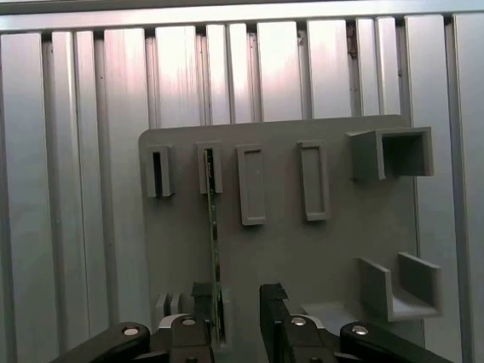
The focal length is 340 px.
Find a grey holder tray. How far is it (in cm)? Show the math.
Pixel: (302, 211)
Endpoints: (147, 251), (415, 234)
Apparent size = sqrt((415 - 147)**2 + (251 - 234)**2) = 269 px
Actual size ~ 20.7 cm
Distance = focal length * actual size / apparent size = 340 * 20.7 / 269 = 26.2 cm
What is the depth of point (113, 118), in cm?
26.2
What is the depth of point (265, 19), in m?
0.265
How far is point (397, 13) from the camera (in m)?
0.267
